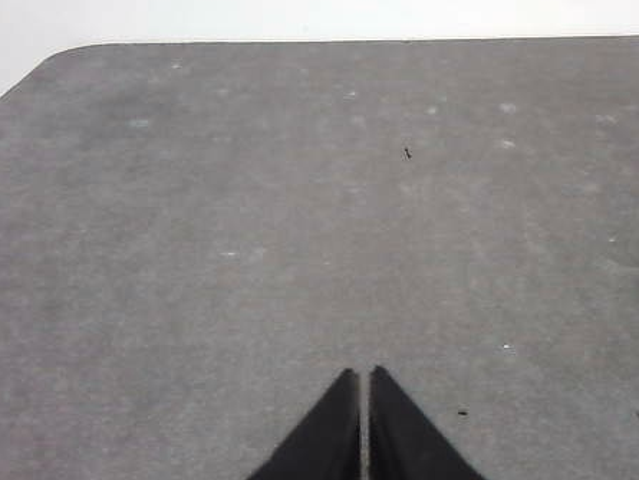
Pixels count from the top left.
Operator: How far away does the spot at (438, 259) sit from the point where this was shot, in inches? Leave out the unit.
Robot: 14.0
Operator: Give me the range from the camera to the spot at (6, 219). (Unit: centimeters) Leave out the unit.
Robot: 40.7
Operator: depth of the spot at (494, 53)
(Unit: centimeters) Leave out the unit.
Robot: 64.7
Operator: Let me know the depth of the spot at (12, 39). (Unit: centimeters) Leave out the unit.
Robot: 69.4
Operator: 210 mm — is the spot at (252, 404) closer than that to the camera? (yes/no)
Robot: no
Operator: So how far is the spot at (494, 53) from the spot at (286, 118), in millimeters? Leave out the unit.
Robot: 253
